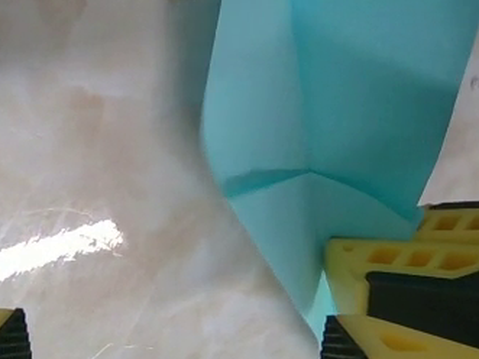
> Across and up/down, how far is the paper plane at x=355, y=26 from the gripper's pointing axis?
right by 2.1in, up by 1.0in
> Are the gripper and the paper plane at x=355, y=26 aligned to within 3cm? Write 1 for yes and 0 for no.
0
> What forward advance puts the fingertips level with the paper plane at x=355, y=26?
3.9in
